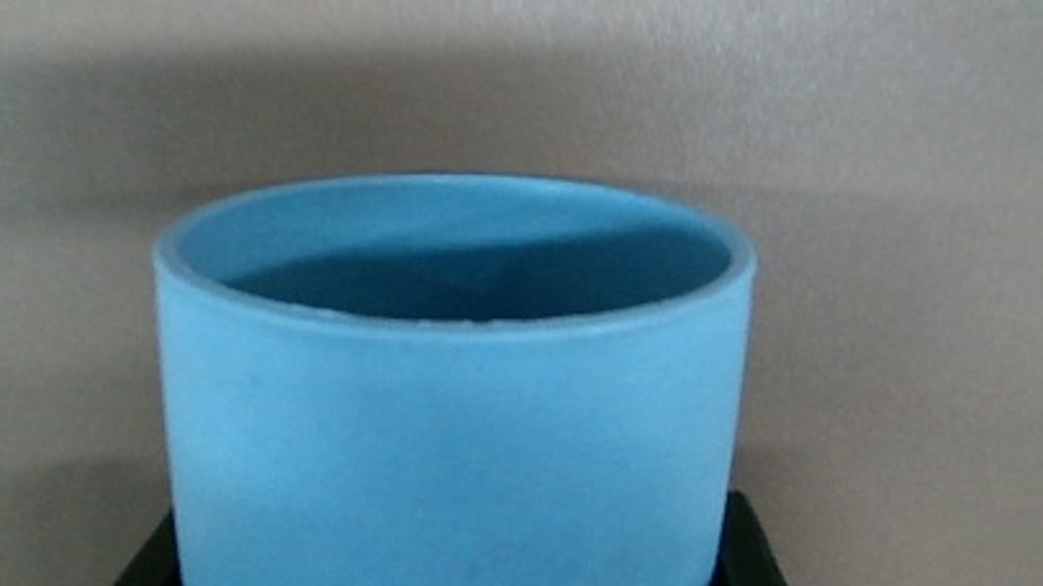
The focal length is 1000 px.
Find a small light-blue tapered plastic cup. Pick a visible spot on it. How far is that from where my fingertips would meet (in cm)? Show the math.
Where the fingertips would meet: at (462, 530), depth ~ 16.4 cm
Small light-blue tapered plastic cup: at (450, 389), depth ~ 9.8 cm
Ahead = object depth - fingertip depth = 9.8 - 16.4 = -6.6 cm
Right of the fingertips ~ 0.3 cm
Down from the fingertips ~ -3.8 cm
Distance = sqrt(ahead**2 + right**2 + down**2) = sqrt((-6.6)**2 + 0.3**2 + (-3.8)**2) = 7.6 cm
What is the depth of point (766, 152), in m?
0.165
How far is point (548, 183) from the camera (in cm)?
15.6
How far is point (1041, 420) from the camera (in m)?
0.170
